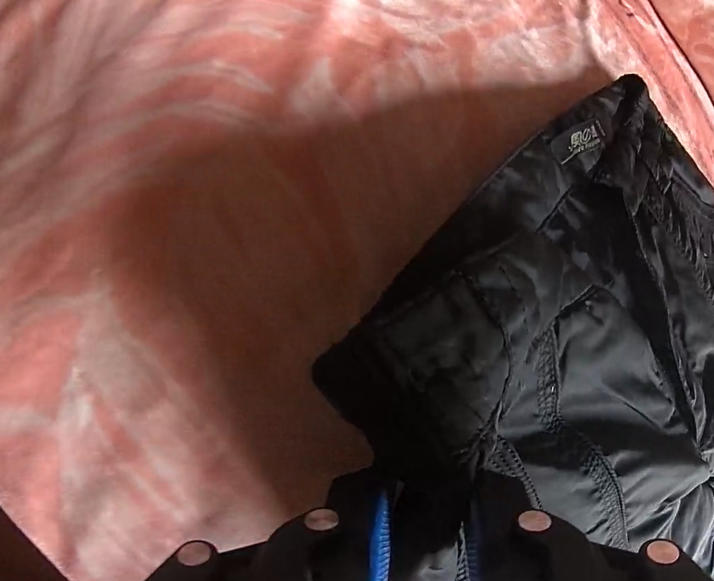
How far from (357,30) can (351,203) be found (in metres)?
0.096

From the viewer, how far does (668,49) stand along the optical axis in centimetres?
34.6

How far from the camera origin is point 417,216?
0.572 ft

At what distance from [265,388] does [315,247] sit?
0.178 feet

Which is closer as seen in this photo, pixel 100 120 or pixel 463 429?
pixel 463 429

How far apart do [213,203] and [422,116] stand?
0.103 m

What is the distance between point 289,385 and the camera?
0.470 feet

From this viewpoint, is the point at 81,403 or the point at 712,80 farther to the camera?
the point at 712,80

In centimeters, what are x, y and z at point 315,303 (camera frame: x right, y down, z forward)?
(-1.5, 0.4, 15.3)

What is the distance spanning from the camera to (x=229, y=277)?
0.472 ft

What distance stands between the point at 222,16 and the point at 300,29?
0.123 feet

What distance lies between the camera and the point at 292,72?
6.51 inches

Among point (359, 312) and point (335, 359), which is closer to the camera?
point (335, 359)

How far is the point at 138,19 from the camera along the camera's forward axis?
0.471 feet

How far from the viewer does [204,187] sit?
0.479 feet

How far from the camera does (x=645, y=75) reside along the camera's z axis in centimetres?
29.3

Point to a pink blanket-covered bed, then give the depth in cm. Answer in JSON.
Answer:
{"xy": [151, 136], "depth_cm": 14.1}

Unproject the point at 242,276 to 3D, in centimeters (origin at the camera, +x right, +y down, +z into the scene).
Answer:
(-4.1, -0.5, 14.6)
